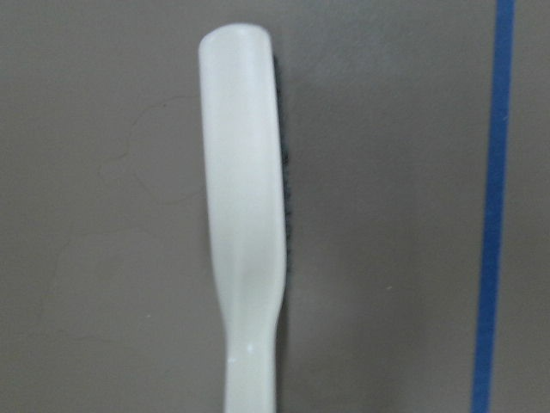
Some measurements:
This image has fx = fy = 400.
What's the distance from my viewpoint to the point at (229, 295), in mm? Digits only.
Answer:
206
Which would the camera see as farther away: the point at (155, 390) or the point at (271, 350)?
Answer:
point at (155, 390)
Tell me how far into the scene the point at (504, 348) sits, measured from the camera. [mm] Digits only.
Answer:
226
